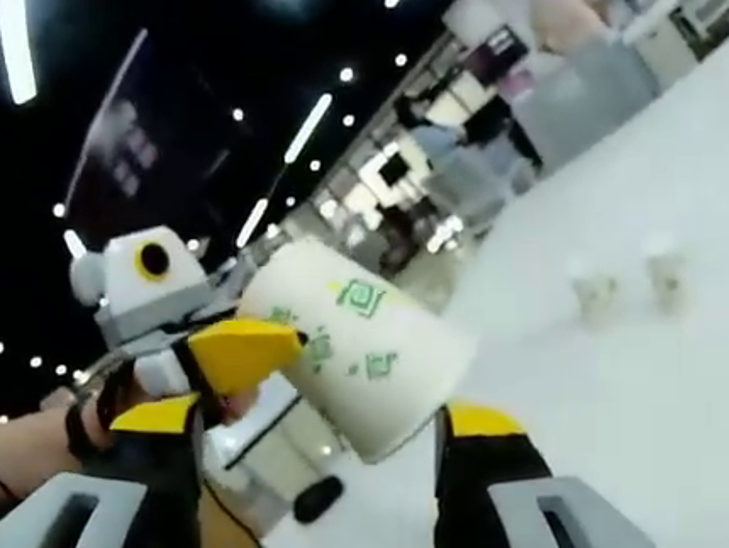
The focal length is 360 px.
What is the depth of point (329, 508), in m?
0.43
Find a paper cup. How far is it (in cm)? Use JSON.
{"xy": [382, 365], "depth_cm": 11.6}
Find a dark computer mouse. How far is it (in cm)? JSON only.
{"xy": [317, 497], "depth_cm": 44.9}
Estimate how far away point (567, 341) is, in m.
0.37
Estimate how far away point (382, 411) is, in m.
0.11
